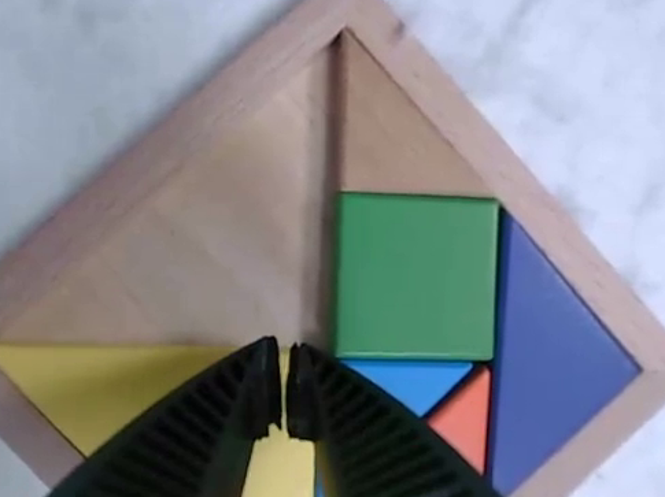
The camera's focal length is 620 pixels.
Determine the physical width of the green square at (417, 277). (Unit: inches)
1.4 in
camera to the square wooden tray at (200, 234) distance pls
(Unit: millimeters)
134 mm
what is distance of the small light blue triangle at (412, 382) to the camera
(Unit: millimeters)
133 mm
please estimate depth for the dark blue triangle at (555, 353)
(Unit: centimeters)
13.6 cm
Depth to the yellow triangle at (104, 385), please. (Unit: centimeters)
13.2 cm
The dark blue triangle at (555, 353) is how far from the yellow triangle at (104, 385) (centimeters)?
9.8 cm
